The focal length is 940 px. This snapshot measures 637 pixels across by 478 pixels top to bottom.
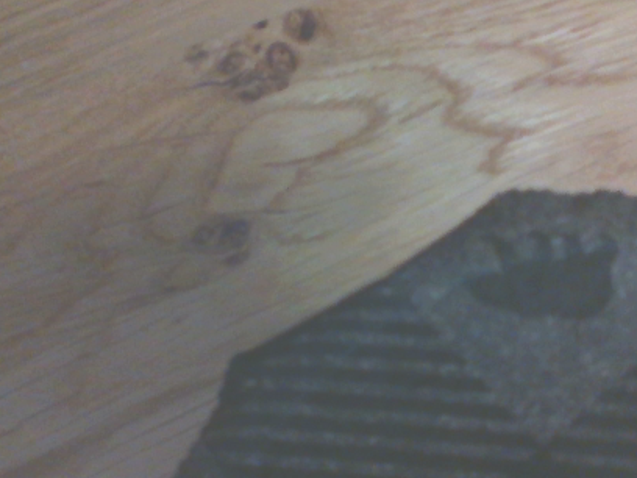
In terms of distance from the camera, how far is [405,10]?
208 mm

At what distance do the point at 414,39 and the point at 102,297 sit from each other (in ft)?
0.282

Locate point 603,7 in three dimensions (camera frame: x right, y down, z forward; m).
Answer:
(0.062, -0.050, 0.205)

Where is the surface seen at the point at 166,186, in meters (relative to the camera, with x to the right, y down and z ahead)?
(-0.032, -0.011, 0.198)

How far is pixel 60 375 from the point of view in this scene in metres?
0.187

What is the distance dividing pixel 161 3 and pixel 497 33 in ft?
0.245

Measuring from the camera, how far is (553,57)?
0.202 m

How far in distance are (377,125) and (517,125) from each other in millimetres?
29

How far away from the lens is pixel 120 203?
0.198m

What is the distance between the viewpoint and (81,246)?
0.641 feet

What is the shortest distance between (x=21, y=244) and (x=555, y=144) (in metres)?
0.112

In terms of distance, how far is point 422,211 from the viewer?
0.634 feet

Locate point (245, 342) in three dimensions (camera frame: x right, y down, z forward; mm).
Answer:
(-14, 21, 187)

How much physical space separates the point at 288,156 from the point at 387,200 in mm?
23

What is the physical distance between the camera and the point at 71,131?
0.204m

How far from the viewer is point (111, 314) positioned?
190mm

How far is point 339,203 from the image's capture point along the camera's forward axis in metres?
0.195

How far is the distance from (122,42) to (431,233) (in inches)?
3.19
